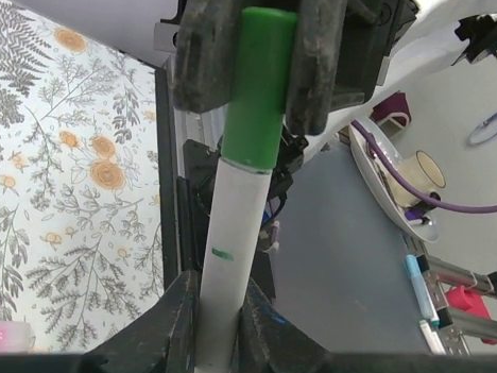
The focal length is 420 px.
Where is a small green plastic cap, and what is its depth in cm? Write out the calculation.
Location: (255, 113)
Endpoints: (247, 166), (271, 9)
Span in the image = sqrt((271 - 247)^2 + (166 - 9)^2) = 159 px
Actual span: about 3.1 cm
Depth = focal length * actual span / span in the image = 420 * 3.1 / 159 = 8.2 cm
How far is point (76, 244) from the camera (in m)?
0.39
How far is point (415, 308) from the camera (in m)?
0.70
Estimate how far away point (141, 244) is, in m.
0.43
